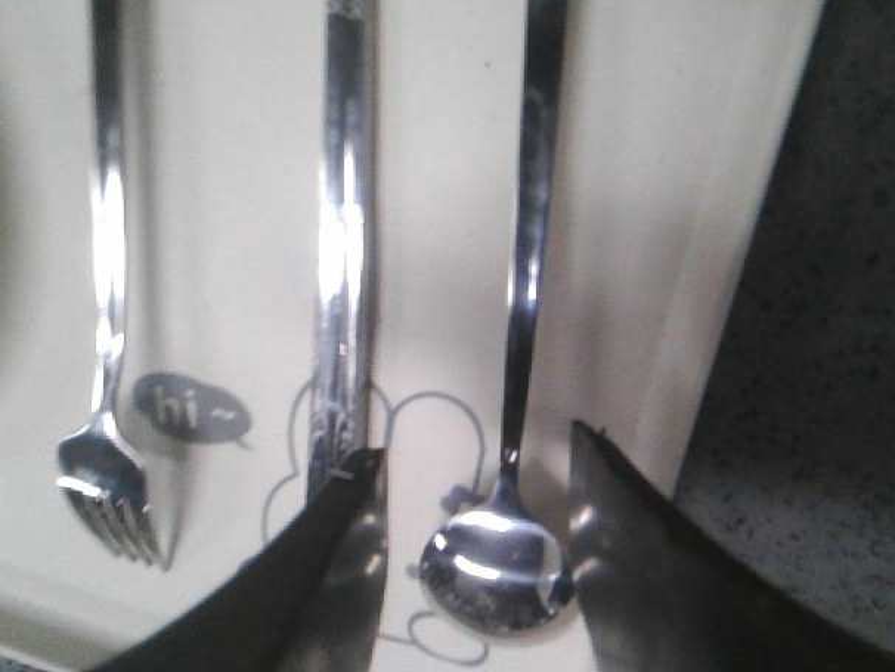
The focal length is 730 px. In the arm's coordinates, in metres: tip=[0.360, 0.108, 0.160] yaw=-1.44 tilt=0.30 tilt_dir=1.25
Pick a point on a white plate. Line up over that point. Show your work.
White plate: at (687, 52)
Where the gripper would land: (540, 398)
Gap right in the picture ≈ 0.027 m
Gap up in the picture ≈ 0.070 m
Picture right, in the arm's axes = (cos(yaw), sin(yaw)) = (cos(-1.44), sin(-1.44)) = (0.130, -0.991)
Picture up, in the arm's axes = (-sin(yaw), cos(yaw)) = (0.991, 0.130)
Move = gap right × picture right + gap up × picture up = 0.027 × (0.130, -0.991) + 0.070 × (0.991, 0.130) = (0.073, -0.018) m
New position = tip + move = (0.360, 0.108) + (0.073, -0.018) = (0.433, 0.090) m
Distance to move = √(0.073² + (-0.018)²) = 0.075 m
Lined up already (within 0.02 m)? 0.075 ≥ 0.02, so no
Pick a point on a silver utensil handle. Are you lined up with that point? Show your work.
Silver utensil handle: at (346, 214)
Where the gripper would land: (540, 398)
Gap right in the picture ≈ -0.042 m
Gap up in the picture ≈ 0.041 m
Picture right, in the arm's axes = (cos(yaw), sin(yaw)) = (cos(-1.44), sin(-1.44)) = (0.130, -0.991)
Picture up, in the arm's axes = (-sin(yaw), cos(yaw)) = (0.991, 0.130)
Move = gap right × picture right + gap up × picture up = -0.042 × (0.130, -0.991) + 0.041 × (0.991, 0.130) = (0.035, 0.047) m
New position = tip + move = (0.360, 0.108) + (0.035, 0.047) = (0.395, 0.155) m
Distance to move = √(0.035² + 0.047²) = 0.059 m
Lined up (within 0.02 m)? 0.059 ≥ 0.02, so no
